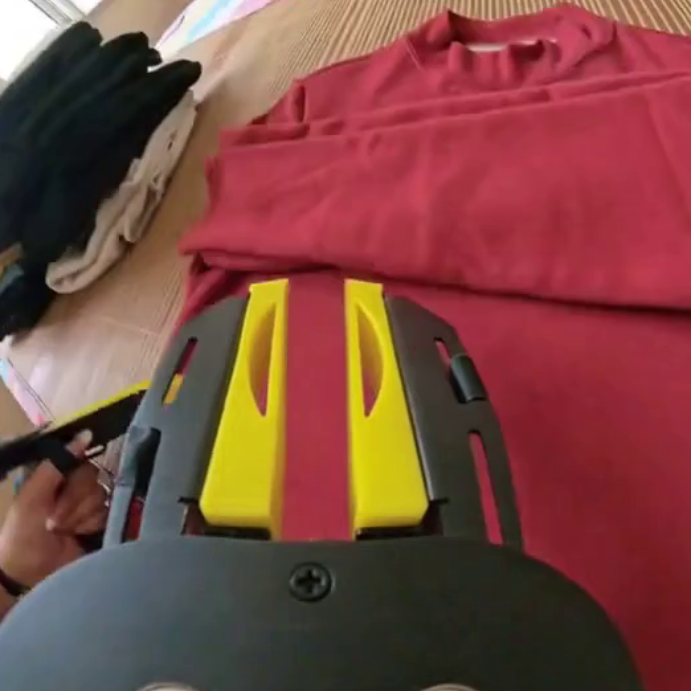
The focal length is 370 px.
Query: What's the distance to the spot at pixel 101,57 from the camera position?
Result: ~328 mm
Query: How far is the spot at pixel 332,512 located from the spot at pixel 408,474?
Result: ~141 mm
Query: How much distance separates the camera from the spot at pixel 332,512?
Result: ~194 mm
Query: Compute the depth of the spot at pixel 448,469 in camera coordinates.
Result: ~71 mm
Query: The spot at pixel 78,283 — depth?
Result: ~423 mm
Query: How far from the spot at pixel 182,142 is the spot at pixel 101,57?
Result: ~173 mm
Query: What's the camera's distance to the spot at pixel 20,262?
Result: ~388 mm
